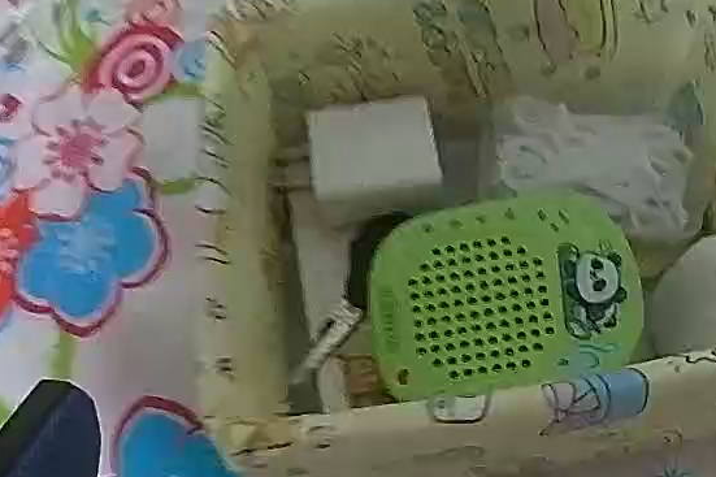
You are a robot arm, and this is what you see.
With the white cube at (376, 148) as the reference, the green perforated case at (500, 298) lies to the right in the picture.
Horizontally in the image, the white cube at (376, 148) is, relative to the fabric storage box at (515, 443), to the left.
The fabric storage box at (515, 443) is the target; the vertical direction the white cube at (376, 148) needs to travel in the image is down.
